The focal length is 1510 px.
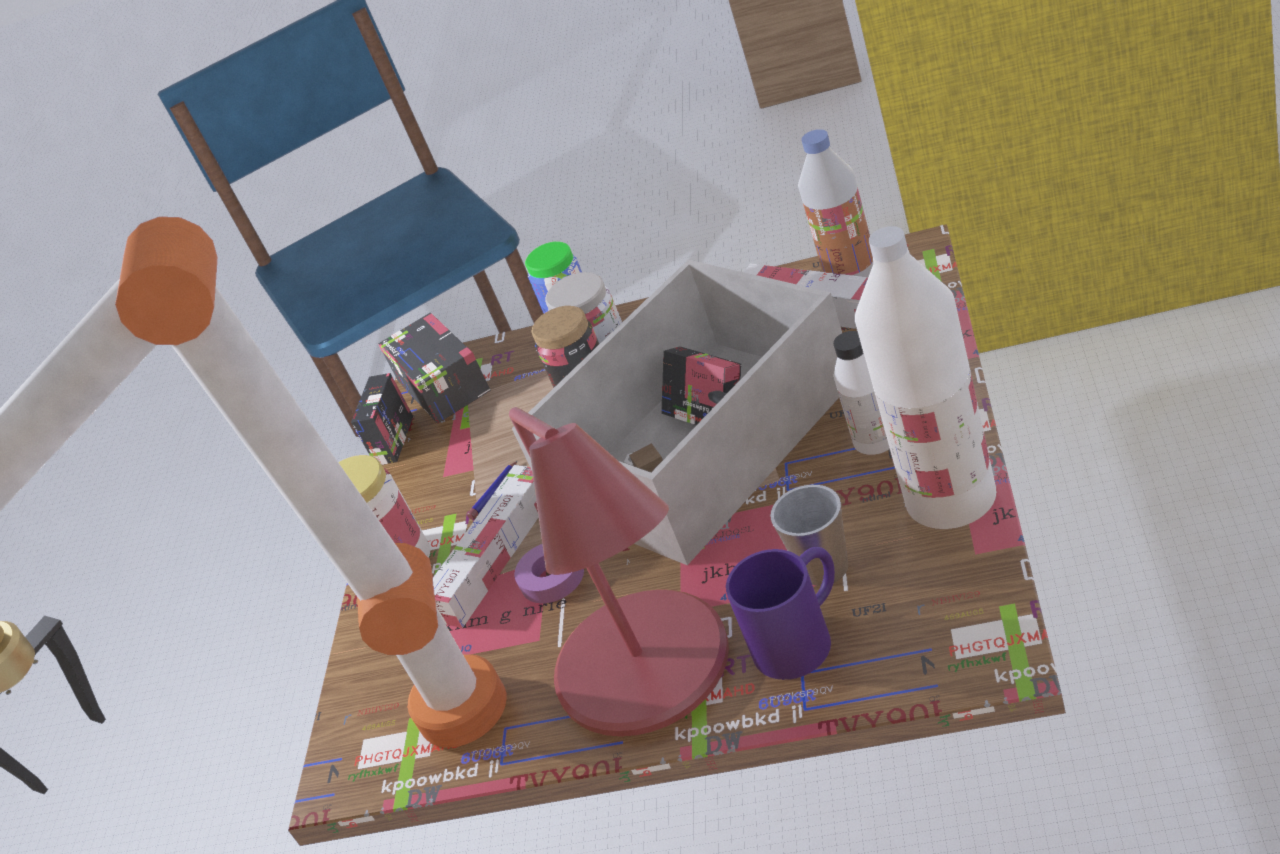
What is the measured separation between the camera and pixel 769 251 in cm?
330.7

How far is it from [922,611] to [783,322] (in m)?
0.409

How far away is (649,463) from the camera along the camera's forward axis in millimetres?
1600

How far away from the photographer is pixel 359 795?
141.4cm

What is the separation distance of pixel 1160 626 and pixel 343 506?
4.716ft

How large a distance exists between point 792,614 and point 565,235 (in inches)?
95.05

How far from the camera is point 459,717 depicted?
140.1 cm

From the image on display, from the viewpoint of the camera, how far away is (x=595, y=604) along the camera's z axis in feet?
4.951

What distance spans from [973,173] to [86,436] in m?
2.195

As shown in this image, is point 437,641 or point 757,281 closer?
point 437,641

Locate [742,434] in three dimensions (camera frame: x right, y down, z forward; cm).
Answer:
(10.3, 0.8, 152.4)

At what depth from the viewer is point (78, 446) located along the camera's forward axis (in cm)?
358.2

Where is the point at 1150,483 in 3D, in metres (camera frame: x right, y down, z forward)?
(0.831, 0.092, 2.463)

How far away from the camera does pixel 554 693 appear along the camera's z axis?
56.52 inches

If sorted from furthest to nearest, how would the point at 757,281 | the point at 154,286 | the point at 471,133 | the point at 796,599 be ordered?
the point at 471,133, the point at 757,281, the point at 796,599, the point at 154,286

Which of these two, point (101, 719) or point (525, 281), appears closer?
point (101, 719)

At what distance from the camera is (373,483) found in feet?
5.088
